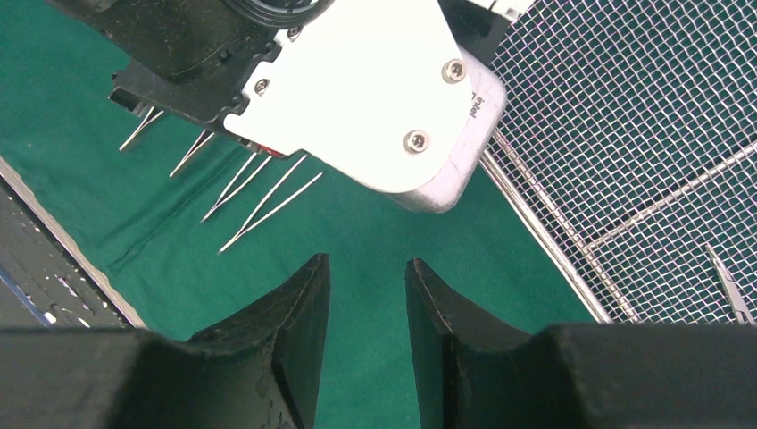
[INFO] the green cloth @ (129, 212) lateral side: left
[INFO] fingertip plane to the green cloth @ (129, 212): 10.9 centimeters
